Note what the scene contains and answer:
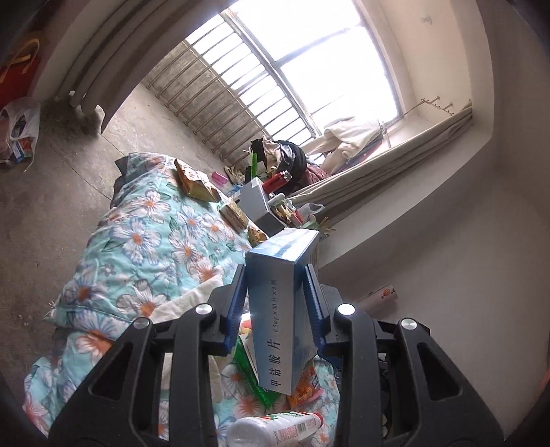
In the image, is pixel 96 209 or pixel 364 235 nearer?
pixel 96 209

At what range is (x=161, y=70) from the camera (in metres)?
1.47

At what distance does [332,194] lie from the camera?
163.6cm

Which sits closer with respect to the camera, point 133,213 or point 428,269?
point 133,213

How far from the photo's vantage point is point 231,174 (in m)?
2.19

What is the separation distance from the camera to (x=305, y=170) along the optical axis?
5.973 ft

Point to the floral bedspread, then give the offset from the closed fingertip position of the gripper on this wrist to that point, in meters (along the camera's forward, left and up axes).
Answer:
(144, 240), offset (0.105, 0.171, 0.006)

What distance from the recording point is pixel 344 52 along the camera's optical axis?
1846 mm

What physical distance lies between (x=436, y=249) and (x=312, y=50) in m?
2.47

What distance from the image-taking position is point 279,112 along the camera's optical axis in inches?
83.32

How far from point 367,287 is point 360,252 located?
516 millimetres

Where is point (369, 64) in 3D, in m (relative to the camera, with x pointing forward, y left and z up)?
(1.986, -1.199, 1.983)

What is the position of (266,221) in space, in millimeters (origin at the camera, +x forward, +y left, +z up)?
(1214, 57, -13)

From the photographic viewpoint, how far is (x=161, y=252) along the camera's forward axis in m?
0.25

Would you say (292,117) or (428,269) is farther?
(292,117)

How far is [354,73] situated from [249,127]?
1526 mm

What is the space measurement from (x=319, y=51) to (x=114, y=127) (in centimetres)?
220.0

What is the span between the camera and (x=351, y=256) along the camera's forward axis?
1.57 meters
